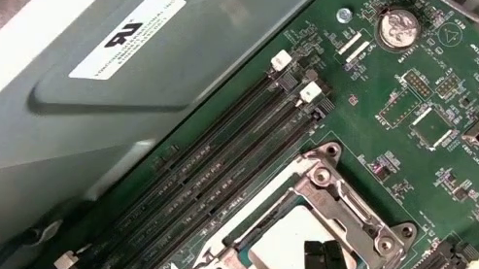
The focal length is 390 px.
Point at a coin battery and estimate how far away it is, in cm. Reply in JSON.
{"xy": [397, 27], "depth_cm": 19.2}
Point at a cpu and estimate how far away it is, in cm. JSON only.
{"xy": [277, 255], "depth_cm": 18.8}
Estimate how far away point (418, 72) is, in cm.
19.7
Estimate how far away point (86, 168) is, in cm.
16.5
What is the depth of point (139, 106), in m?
0.138
